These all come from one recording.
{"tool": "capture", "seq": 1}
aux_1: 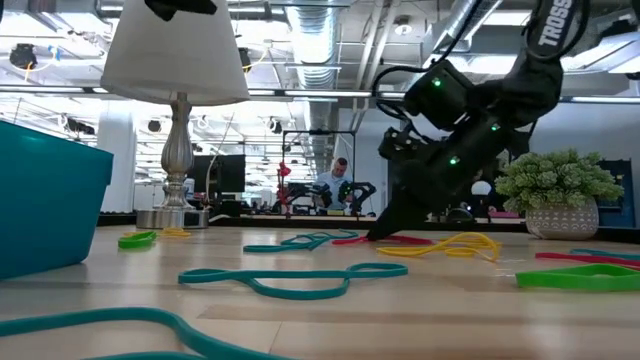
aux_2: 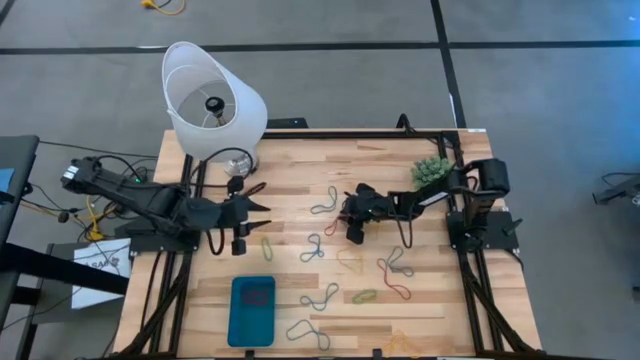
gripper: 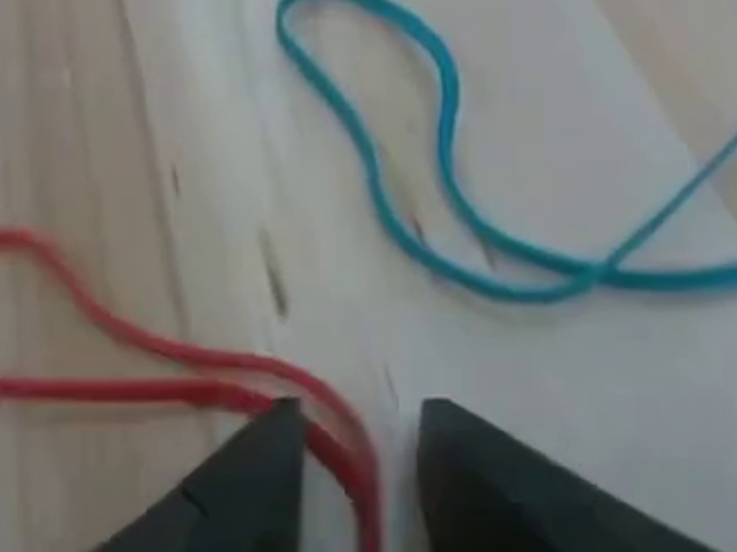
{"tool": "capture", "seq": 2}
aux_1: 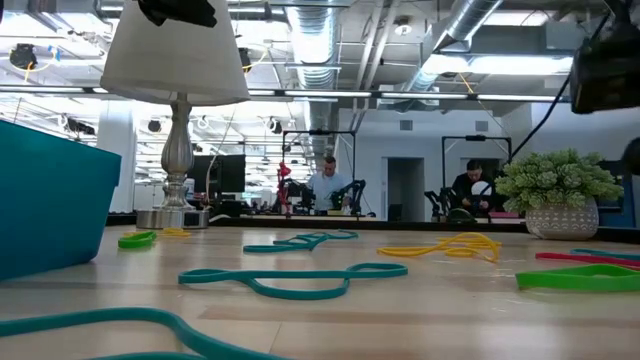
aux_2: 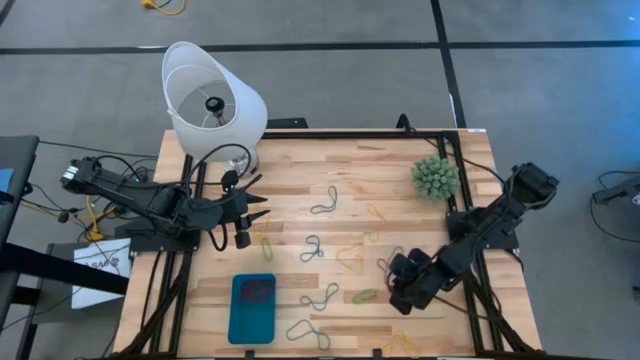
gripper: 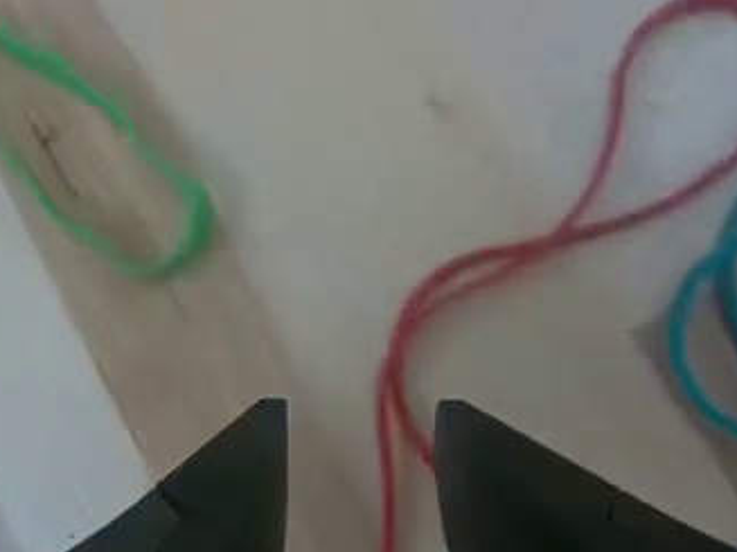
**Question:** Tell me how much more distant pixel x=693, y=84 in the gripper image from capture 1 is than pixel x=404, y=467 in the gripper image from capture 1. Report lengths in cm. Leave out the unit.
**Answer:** 3.2

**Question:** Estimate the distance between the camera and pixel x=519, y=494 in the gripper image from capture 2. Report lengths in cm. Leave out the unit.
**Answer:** 7.7

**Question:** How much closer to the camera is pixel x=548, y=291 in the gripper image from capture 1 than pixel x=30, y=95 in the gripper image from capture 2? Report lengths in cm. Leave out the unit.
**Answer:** 4.2

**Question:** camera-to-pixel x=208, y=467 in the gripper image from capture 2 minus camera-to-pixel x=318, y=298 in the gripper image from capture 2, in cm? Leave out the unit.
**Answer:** -6.2

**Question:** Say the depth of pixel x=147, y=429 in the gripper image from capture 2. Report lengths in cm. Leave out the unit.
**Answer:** 14.8

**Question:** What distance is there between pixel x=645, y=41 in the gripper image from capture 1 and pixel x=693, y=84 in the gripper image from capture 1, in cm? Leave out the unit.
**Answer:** 1.2

